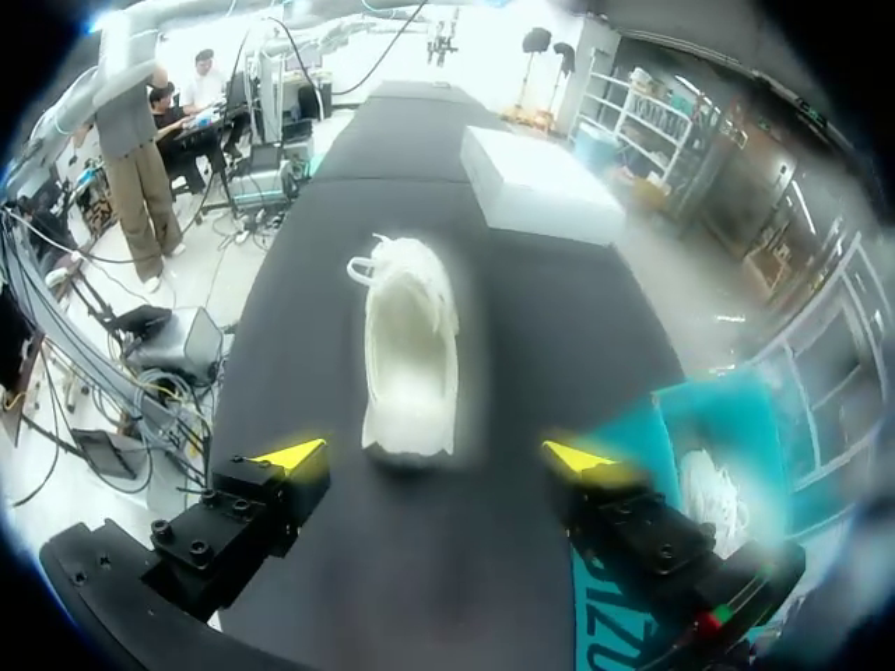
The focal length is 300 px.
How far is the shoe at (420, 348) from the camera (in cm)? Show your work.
True size ~ 8.0 cm
Edge pixels: (364, 353), (456, 345)
Size in pixels = sqrt((456 - 364)**2 + (353 - 345)**2) = 92 px
Depth = focal length * true size / size in pixels = 300 * 8.0 / 92 = 26.1 cm
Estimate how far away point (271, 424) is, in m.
0.277
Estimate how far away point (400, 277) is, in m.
0.236
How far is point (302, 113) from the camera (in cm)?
277.8
